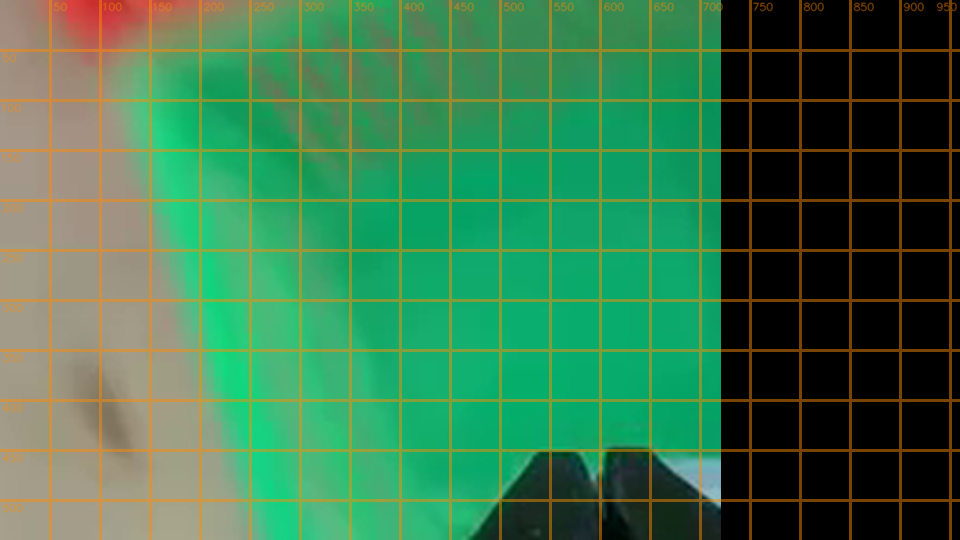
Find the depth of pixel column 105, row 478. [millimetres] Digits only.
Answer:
254
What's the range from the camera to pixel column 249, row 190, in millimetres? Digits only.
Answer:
218
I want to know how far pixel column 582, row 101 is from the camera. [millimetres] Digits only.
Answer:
239
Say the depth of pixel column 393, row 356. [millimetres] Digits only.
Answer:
239
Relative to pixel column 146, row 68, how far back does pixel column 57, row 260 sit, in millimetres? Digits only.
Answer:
62
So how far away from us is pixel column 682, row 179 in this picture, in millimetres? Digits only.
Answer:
232
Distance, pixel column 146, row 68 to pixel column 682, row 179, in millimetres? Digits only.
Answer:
102
